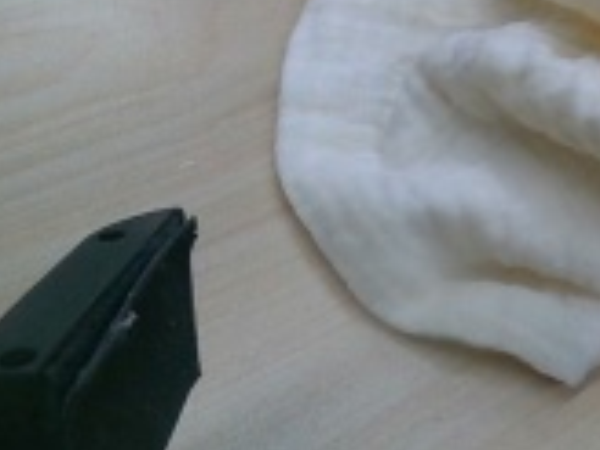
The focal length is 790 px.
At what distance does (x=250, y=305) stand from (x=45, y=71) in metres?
0.071

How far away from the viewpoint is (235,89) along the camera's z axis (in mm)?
183

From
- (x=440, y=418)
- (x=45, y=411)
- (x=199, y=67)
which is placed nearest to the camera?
(x=45, y=411)

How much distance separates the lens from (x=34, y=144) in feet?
0.542

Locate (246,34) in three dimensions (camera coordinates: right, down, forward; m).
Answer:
(-0.012, -0.046, 0.194)

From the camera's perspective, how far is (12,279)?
5.79 inches

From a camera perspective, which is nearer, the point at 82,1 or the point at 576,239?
the point at 576,239

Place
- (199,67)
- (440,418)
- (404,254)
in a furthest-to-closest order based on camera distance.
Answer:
(199,67), (404,254), (440,418)

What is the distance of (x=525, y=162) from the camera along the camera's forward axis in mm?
172

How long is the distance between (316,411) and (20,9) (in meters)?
0.114

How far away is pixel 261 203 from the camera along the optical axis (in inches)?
6.51

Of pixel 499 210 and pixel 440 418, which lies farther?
pixel 499 210

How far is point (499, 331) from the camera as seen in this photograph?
0.156m

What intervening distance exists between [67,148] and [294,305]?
2.23 inches

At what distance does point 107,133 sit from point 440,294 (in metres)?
0.076

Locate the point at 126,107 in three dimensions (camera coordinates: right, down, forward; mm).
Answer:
(-36, -25, 175)

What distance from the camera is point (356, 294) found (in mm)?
156

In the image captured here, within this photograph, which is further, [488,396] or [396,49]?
[396,49]

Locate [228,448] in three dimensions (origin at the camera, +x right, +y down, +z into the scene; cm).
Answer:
(-1.1, 3.7, 13.5)

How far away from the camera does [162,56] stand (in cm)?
18.5

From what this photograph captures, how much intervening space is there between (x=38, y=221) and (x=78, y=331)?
0.087 metres

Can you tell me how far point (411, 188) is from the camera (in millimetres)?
173
